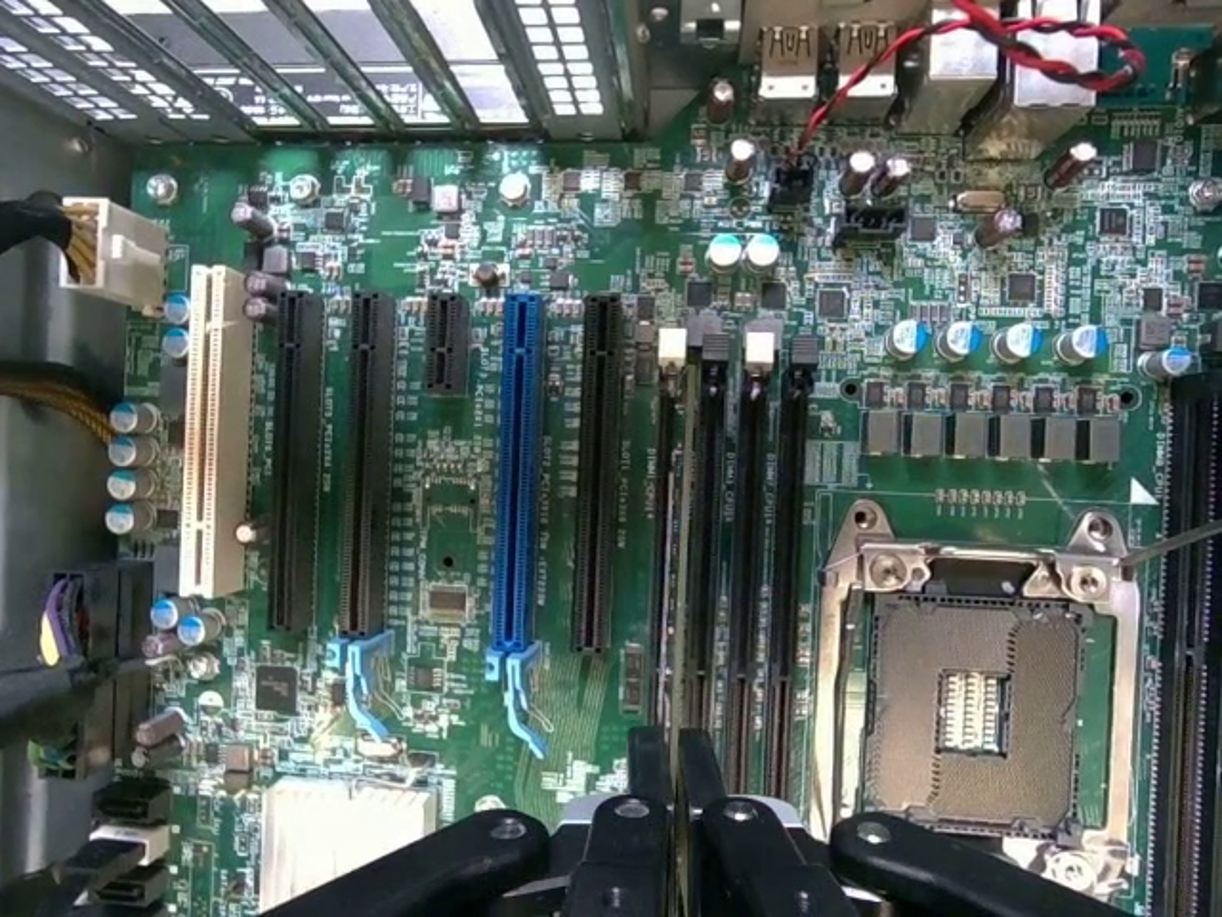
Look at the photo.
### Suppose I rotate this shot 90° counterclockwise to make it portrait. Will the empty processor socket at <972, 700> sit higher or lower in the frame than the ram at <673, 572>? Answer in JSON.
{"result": "higher"}

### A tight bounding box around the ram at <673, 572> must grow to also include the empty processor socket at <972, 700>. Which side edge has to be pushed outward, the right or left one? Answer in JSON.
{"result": "right"}

